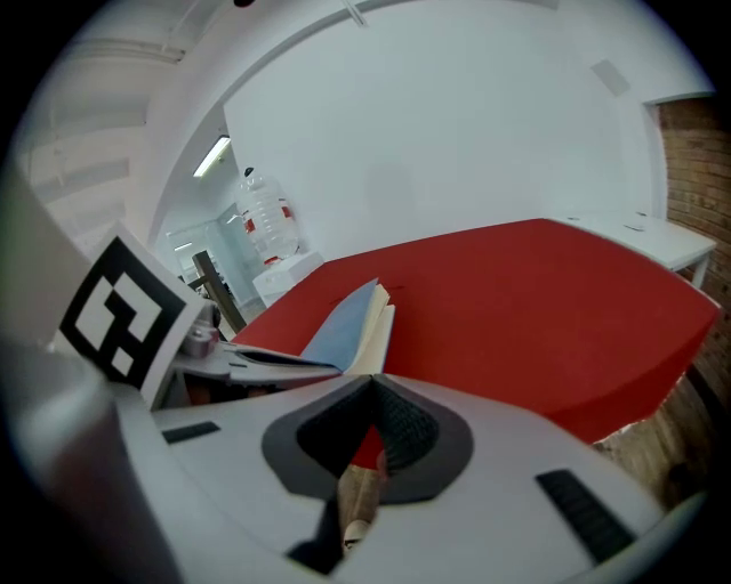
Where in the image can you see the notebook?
(348, 321)

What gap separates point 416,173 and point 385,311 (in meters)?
0.669

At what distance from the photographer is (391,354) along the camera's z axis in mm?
237

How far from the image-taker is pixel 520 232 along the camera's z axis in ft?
1.647

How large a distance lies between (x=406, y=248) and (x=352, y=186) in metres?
0.397

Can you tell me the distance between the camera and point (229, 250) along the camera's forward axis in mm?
3876

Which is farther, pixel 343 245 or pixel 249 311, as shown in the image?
pixel 249 311

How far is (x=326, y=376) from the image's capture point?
0.446ft

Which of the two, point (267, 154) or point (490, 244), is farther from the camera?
point (267, 154)

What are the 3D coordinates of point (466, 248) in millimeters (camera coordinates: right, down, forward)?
(321, -141, 516)

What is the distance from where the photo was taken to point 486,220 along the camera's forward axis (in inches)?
26.43

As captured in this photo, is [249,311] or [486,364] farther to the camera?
[249,311]

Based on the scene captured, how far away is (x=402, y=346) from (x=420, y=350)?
0.029 m

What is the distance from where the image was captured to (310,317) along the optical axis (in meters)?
0.417

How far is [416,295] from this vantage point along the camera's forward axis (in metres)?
0.357

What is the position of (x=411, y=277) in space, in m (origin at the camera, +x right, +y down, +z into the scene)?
(0.112, -0.035, 0.443)

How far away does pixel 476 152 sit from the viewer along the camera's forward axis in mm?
544

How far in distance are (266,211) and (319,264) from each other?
15.36 inches
